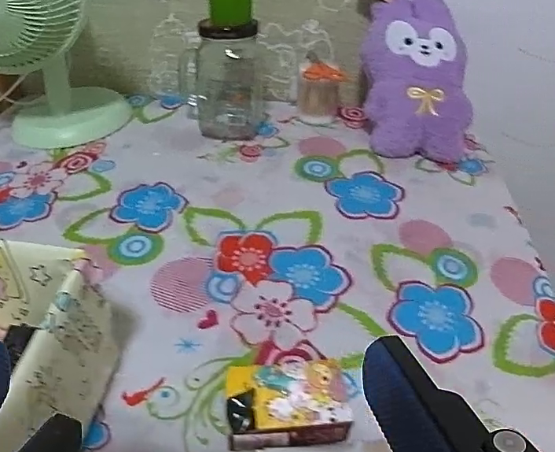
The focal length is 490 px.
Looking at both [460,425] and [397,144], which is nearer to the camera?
[460,425]

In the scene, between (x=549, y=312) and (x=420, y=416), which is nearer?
(x=420, y=416)

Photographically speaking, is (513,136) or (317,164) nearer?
(317,164)

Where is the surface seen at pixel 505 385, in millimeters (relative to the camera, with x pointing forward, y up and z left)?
(314, -115, -171)

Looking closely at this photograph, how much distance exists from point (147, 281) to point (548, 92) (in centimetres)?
64.8

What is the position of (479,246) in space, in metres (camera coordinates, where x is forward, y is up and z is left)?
(0.441, -0.021, -0.198)

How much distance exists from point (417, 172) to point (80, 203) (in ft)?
1.238

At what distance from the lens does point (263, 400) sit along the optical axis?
27.6 centimetres

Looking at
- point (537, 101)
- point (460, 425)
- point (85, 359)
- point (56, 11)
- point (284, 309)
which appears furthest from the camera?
point (537, 101)

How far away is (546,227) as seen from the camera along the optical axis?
2.589 feet

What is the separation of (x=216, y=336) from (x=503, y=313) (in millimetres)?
237

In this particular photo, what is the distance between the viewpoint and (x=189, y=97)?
70.5 cm

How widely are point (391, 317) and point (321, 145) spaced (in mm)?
280

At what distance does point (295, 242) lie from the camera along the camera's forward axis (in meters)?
0.435

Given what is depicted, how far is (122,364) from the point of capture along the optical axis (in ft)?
1.032

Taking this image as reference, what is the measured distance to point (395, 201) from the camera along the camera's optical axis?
495mm

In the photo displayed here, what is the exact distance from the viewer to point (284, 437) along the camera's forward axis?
0.262 meters

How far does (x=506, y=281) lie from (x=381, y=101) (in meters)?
0.266

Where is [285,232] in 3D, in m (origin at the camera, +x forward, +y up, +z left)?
(0.446, -0.006, -0.008)

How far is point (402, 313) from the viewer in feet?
1.213

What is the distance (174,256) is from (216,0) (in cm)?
29.8

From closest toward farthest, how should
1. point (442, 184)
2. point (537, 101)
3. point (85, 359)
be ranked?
point (85, 359) < point (442, 184) < point (537, 101)

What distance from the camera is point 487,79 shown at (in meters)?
0.654
